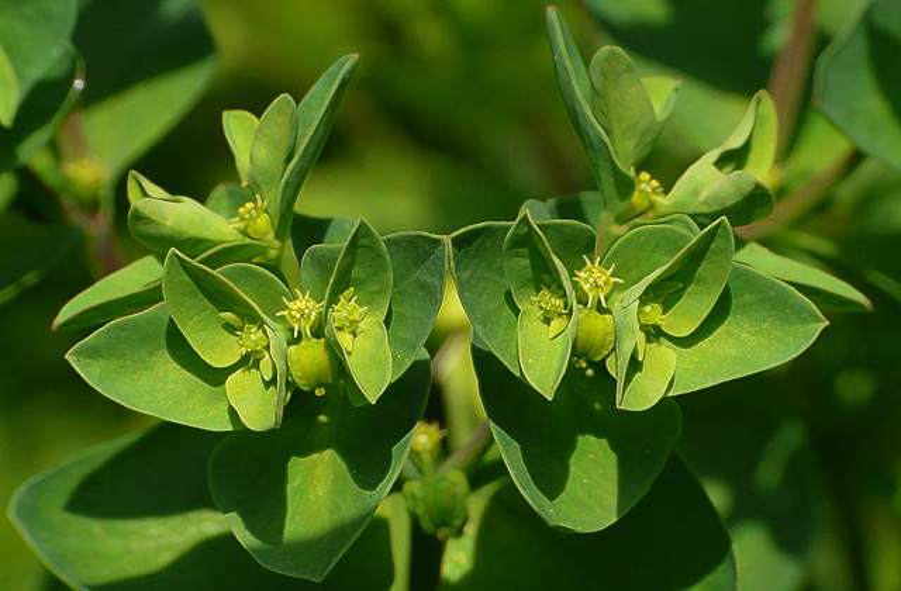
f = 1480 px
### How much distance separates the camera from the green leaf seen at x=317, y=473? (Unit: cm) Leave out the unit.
6.3

